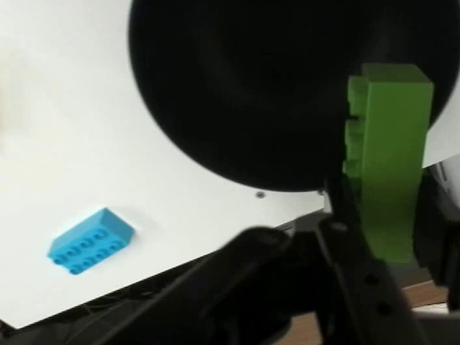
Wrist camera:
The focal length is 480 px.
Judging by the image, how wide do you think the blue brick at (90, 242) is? It measures about 35 mm.
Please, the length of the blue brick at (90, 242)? Estimated 67 mm.
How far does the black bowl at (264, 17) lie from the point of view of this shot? The black bowl at (264, 17) sits about 291 mm away.
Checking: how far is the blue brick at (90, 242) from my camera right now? Estimated at 379 mm.
